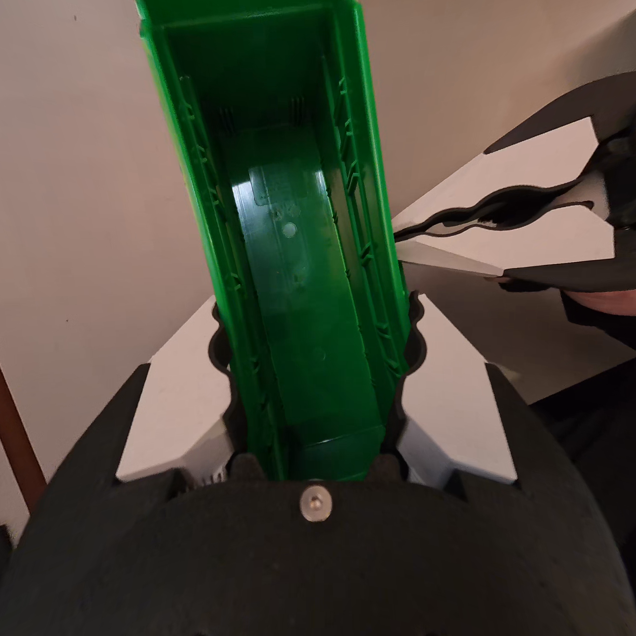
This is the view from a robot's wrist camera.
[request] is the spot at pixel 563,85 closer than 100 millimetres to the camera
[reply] no
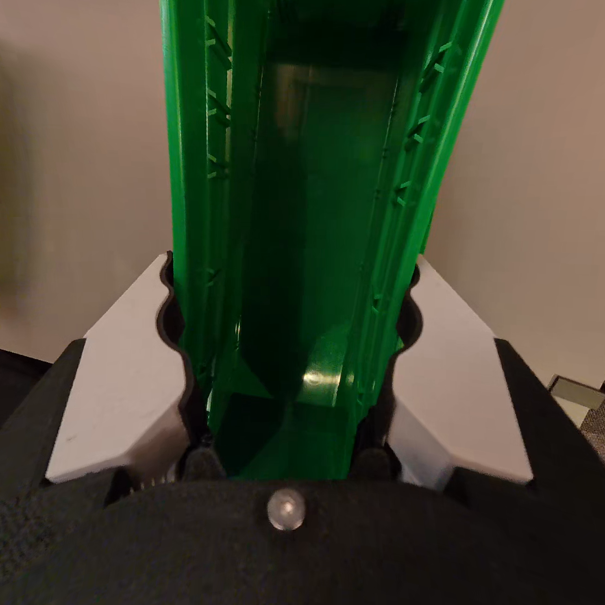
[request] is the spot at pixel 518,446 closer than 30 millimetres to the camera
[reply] no
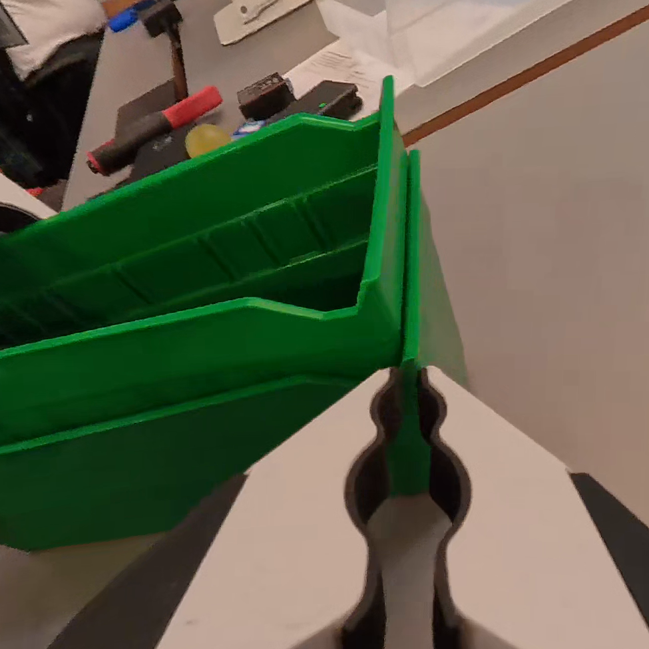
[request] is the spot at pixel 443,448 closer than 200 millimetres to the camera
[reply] yes
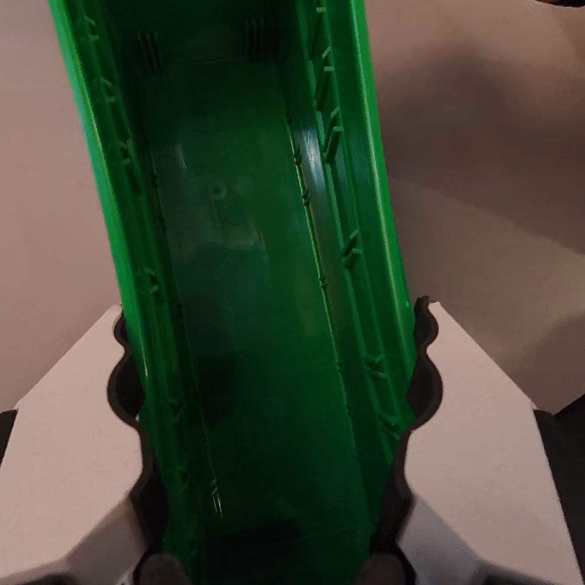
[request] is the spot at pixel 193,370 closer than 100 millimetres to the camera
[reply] no
